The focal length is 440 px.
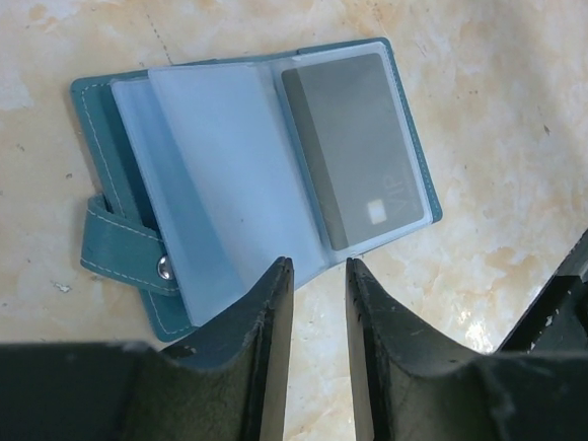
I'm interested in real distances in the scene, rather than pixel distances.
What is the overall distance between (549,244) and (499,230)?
5.5 centimetres

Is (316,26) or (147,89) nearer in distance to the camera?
(147,89)

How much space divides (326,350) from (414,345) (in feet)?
0.454

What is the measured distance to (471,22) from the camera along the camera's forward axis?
27.1 centimetres

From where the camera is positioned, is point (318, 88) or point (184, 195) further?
point (318, 88)

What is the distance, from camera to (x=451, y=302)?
25.0 centimetres

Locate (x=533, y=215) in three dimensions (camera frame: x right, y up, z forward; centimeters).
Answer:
(16.5, 0.3, 29.1)

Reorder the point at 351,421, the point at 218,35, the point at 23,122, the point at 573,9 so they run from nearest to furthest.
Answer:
the point at 23,122
the point at 218,35
the point at 351,421
the point at 573,9

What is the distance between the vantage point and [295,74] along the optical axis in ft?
0.644

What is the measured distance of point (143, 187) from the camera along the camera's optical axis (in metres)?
0.168

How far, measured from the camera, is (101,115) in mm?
162

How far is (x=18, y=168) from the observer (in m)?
0.156

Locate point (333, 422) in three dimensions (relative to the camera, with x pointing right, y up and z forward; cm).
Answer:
(1.9, -9.7, 21.0)

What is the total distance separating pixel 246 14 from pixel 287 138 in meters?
0.061

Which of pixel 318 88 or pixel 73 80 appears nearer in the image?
pixel 73 80

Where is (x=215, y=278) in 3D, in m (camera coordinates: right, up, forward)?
(-0.031, -0.023, 0.174)

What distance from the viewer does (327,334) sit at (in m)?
0.211

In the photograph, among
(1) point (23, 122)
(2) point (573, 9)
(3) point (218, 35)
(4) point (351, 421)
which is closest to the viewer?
(1) point (23, 122)

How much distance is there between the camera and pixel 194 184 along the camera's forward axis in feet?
0.561

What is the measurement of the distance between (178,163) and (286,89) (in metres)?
0.060

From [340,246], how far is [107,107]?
111mm

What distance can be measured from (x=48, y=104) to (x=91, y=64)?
0.023 metres

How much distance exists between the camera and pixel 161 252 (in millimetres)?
166
